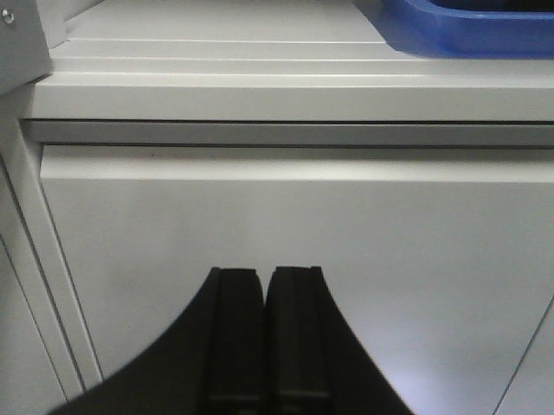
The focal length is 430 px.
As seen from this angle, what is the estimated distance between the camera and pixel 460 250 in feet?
1.105

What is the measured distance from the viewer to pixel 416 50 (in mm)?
312

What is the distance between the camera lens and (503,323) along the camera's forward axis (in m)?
0.384

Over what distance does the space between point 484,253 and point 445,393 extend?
7.45 inches

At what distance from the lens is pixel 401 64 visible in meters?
0.291

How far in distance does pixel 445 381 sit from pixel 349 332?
412 millimetres

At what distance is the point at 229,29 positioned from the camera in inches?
15.26

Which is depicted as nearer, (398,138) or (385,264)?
(398,138)

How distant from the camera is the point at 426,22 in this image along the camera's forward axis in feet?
0.924

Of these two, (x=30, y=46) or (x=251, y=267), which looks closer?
(x=30, y=46)

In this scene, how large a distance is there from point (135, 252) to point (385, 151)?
20.6 cm

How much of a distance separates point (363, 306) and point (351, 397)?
318 millimetres

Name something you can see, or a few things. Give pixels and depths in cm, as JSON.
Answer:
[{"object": "tray", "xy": [467, 29], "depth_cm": 27.3}]

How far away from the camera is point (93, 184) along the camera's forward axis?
30.7 cm

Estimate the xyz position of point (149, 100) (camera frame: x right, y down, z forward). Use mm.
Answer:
(-75, -57, 274)

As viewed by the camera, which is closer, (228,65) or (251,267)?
(228,65)

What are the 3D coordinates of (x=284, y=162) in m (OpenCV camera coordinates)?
(0.012, -0.020, 0.303)

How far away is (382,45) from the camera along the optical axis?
0.326 meters
